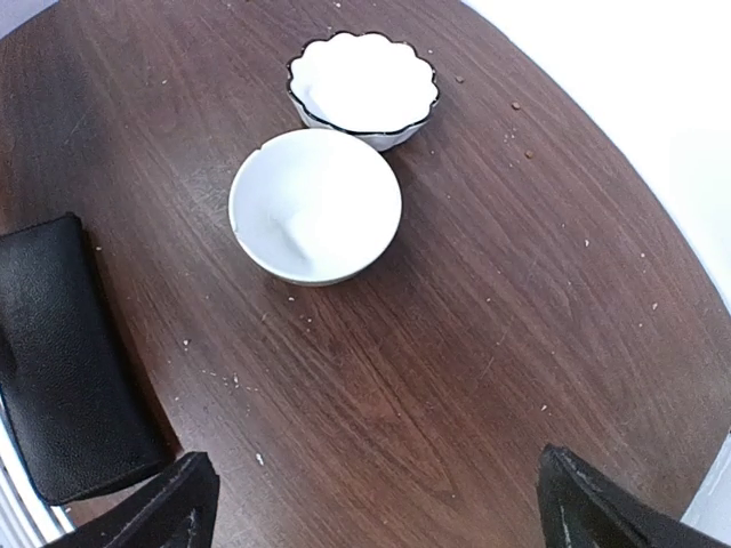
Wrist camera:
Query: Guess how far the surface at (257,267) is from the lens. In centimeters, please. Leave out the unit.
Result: 29.8
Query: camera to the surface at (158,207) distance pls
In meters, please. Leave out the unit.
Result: 0.301
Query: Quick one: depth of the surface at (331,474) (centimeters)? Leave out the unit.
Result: 25.8
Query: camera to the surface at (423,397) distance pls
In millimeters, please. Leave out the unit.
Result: 285
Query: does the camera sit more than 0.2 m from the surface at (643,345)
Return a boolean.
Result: true
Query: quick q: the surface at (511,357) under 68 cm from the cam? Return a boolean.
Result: true
